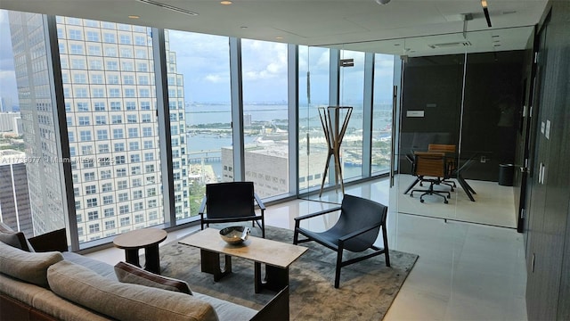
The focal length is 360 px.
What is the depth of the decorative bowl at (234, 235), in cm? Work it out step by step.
Endpoints: (219, 232), (250, 232)
Real size ≈ 29.9 cm
Size in the image = 250 − 219 = 31 px
Depth = focal length × real size / size in the image = 360 × 29.9 / 31 = 347.2 cm
